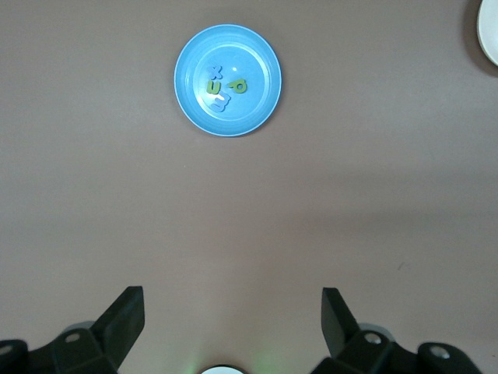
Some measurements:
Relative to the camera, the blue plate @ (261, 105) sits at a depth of 57.6 cm.
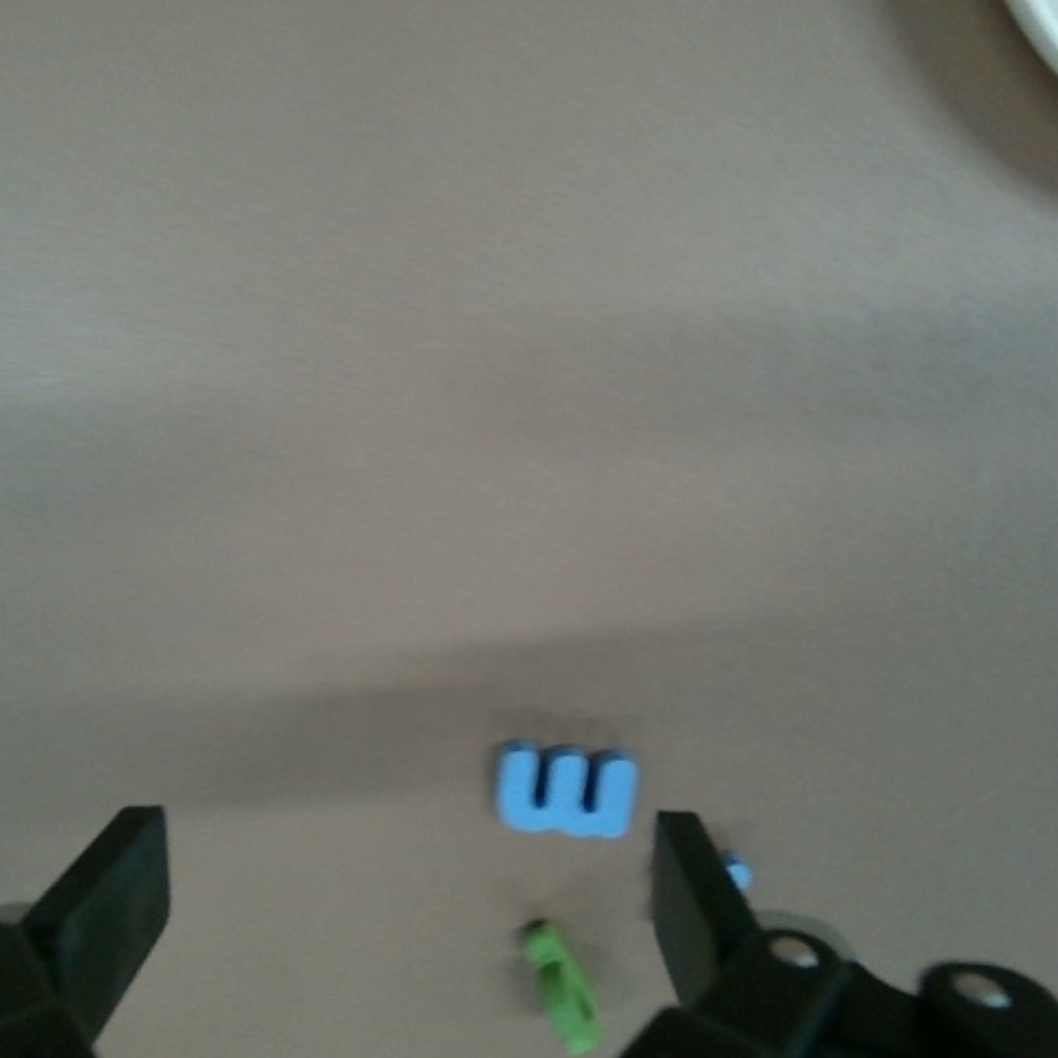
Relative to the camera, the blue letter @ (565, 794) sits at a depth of 23.4 cm.
